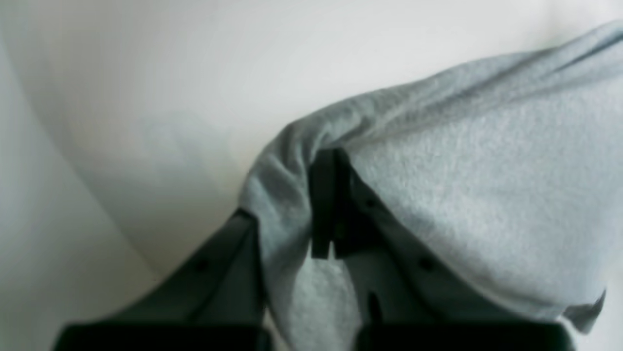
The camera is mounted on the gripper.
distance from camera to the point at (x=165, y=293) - 0.058 m
